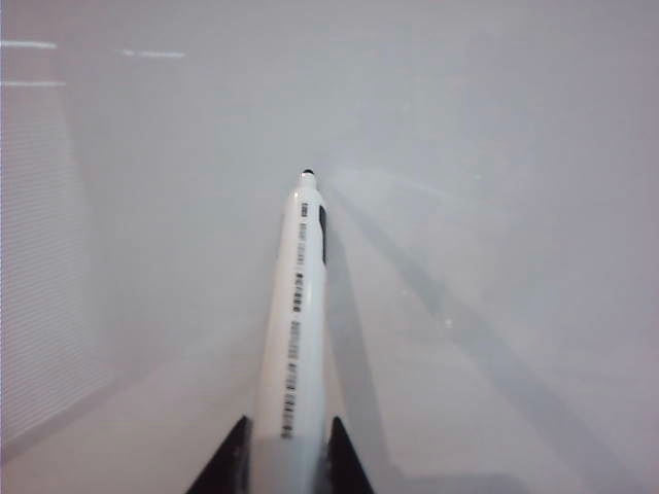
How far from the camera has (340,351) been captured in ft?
0.652

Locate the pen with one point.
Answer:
(299, 309)

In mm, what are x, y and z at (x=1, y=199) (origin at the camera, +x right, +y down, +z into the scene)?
(-194, -27, 273)

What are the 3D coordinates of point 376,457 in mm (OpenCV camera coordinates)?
(18, 93, 207)

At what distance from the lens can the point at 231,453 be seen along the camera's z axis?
0.085 metres

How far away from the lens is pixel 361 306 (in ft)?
0.618

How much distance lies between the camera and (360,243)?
18.3cm

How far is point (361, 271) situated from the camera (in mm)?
185

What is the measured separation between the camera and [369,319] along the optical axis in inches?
7.42

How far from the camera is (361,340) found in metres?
0.192

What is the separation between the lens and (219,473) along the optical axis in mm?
81

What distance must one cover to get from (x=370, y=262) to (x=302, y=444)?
10.1cm

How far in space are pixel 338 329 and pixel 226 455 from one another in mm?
114
